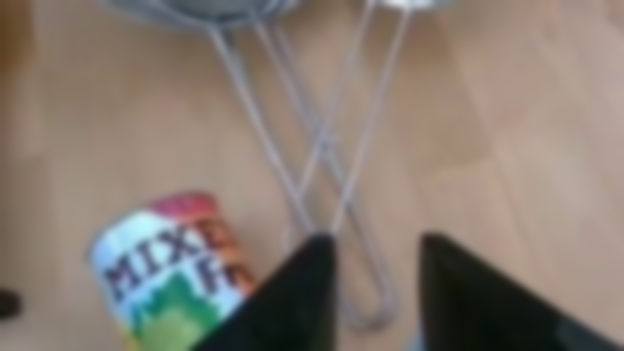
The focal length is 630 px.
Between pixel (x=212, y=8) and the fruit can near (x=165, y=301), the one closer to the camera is the fruit can near (x=165, y=301).
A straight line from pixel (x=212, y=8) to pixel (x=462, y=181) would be 158 mm long.
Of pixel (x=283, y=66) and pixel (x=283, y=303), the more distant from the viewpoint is pixel (x=283, y=66).
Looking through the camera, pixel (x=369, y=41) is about 360 mm away.
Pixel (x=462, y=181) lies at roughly 326 mm from the camera.
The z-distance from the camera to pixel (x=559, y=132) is 331 mm.
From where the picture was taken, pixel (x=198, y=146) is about 346 mm away.
